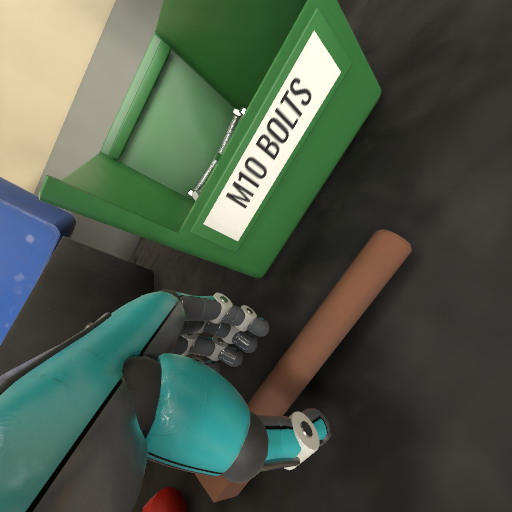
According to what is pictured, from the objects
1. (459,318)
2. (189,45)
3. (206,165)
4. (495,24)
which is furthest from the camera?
(206,165)

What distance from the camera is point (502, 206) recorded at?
0.08 meters

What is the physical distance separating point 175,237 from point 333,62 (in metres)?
0.12

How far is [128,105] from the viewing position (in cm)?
27.0

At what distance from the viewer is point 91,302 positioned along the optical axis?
0.26 meters

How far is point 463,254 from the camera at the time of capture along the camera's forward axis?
0.286ft

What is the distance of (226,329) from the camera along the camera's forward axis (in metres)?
0.12

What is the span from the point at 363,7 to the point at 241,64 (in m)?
0.11

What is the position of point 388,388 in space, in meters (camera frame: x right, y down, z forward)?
(0.051, 0.051, 0.090)

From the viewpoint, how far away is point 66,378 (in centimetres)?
4.1

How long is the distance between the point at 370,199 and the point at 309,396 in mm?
104

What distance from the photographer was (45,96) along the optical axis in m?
0.40

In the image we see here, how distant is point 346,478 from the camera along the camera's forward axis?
0.09m

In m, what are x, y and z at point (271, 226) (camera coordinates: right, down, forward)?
(0.010, -0.019, 0.149)

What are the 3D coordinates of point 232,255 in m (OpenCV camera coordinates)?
(-0.015, 0.000, 0.146)

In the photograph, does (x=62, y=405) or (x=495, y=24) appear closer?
(x=62, y=405)

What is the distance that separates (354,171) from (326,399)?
0.404 ft

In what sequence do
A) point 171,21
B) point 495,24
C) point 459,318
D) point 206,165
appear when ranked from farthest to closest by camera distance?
point 206,165, point 171,21, point 495,24, point 459,318

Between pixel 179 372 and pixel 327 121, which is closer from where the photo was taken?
pixel 179 372

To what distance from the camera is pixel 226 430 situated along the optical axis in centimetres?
5.2

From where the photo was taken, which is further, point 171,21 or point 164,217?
point 171,21

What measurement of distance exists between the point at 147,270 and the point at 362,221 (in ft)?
1.07

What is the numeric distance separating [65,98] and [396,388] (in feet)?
1.97
